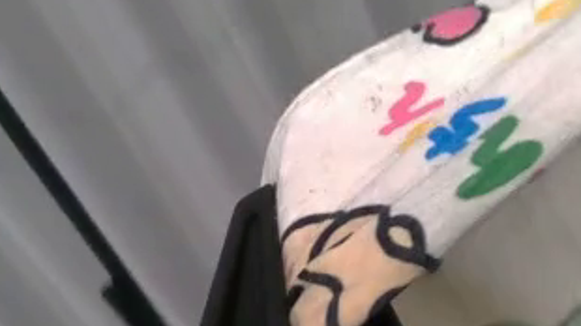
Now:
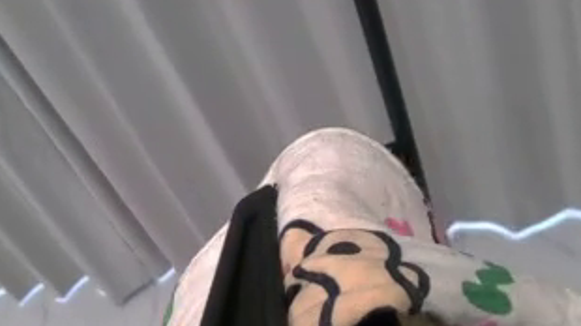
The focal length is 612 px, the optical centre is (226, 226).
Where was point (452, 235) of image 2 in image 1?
out of view
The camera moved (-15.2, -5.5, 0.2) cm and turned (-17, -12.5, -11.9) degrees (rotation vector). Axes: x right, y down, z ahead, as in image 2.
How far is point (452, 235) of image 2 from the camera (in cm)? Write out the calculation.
In image 1: out of view, so can't triangulate
Estimated depth ≈ 153.2 cm
